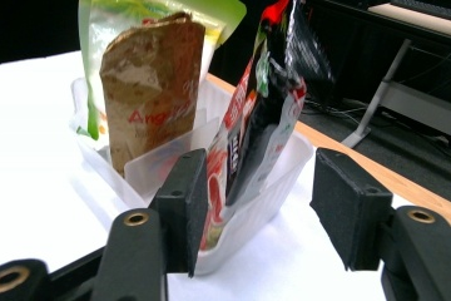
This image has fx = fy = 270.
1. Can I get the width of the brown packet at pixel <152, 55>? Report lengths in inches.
The brown packet at pixel <152, 55>: about 3.2in.
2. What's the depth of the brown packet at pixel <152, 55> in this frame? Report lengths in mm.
The depth is 198mm.
